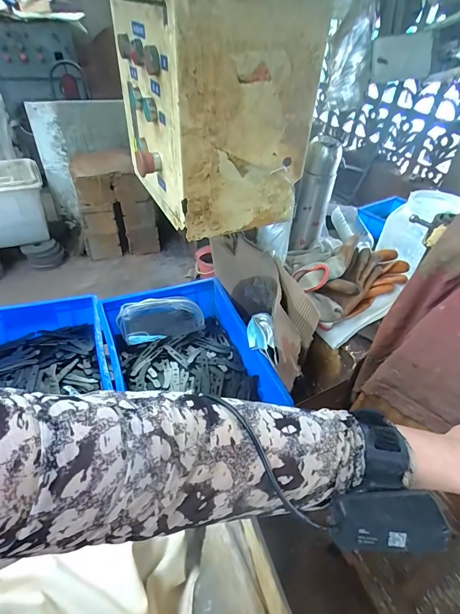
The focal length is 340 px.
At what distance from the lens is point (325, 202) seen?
64.5 centimetres

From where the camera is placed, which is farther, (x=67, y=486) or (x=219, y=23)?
(x=219, y=23)

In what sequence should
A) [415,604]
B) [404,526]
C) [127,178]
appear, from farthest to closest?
[127,178] > [415,604] > [404,526]

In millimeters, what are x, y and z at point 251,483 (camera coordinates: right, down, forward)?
(14, 114, 219)

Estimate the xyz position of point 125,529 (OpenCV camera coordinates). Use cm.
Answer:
(-6.1, 13.0, 20.0)

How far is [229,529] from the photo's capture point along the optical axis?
501mm

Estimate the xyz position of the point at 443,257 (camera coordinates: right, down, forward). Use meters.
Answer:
(0.285, -0.066, 0.451)

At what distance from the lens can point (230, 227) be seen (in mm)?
546

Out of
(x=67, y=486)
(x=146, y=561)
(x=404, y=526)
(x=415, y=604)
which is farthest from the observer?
(x=146, y=561)

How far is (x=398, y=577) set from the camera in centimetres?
42.6

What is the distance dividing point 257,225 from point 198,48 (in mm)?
253

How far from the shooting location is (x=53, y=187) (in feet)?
7.449

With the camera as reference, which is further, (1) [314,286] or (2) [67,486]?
(1) [314,286]

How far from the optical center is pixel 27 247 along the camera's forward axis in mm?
2042

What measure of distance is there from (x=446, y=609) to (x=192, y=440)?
431mm

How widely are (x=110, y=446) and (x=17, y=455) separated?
43 mm

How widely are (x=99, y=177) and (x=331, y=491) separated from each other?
2.062m

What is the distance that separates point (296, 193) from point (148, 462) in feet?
1.630

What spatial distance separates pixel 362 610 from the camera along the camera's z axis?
1.478 ft

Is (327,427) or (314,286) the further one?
(314,286)

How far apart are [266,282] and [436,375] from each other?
1.160 ft

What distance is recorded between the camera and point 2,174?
1.916 metres

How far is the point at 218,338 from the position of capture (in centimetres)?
86.5
